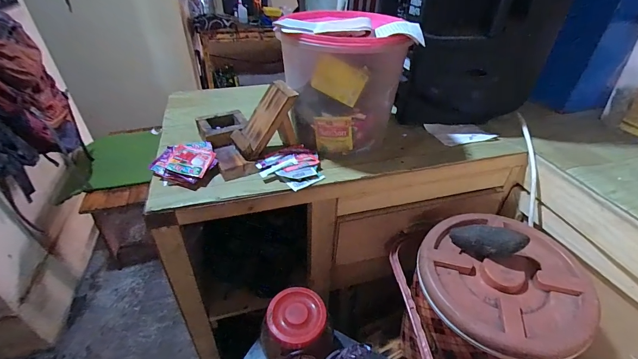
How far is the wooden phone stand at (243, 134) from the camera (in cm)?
64.8
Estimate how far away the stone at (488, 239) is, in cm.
56.8
